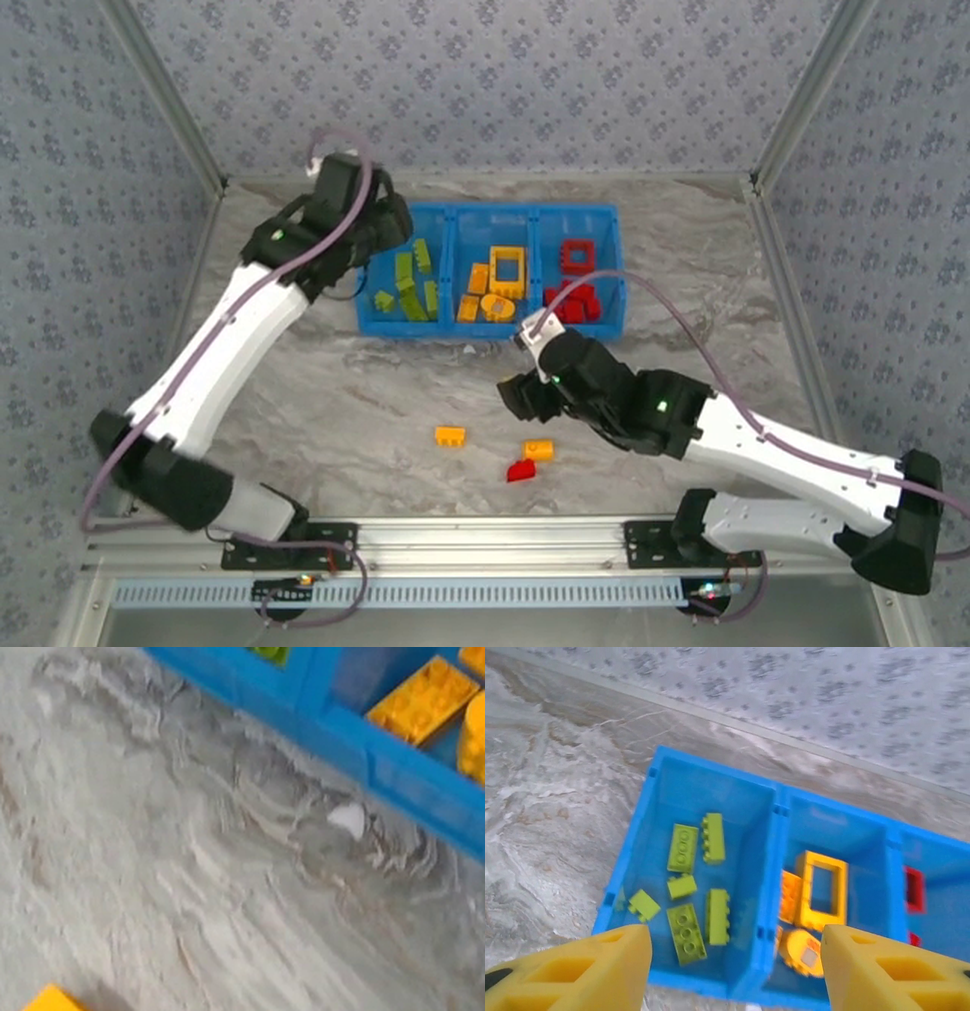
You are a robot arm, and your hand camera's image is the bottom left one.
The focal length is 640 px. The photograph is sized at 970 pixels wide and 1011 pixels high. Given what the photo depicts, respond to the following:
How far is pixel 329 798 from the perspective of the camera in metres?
0.346

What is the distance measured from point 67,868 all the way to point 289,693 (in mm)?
149

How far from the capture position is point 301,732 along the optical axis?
1.058ft

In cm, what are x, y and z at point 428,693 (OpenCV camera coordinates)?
(10.0, -7.2, 34.0)

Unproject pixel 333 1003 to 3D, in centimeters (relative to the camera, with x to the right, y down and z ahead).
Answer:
(4.3, 8.2, 29.3)

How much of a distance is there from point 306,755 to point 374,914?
10.1 cm

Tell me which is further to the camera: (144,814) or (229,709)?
(229,709)

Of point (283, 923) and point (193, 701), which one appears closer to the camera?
point (283, 923)

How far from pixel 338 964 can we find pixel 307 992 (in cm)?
2.0

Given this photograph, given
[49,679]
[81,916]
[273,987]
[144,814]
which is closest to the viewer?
[273,987]

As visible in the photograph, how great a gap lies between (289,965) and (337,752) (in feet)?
0.350

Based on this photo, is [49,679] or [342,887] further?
[49,679]

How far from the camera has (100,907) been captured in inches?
13.07

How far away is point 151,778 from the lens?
0.366m

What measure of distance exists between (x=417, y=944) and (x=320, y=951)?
0.047 m

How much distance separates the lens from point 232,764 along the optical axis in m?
0.364

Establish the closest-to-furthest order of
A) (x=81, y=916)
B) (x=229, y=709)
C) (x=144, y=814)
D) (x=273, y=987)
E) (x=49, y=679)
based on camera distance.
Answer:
(x=273, y=987), (x=81, y=916), (x=144, y=814), (x=229, y=709), (x=49, y=679)

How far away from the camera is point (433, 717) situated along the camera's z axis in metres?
0.334

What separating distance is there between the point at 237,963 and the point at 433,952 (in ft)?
0.311

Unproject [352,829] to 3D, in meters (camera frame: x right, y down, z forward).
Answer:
(0.058, 0.000, 0.335)

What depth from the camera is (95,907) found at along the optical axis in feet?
1.091

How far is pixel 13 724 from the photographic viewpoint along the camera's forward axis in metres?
0.397

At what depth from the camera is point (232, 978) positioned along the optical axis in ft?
1.001
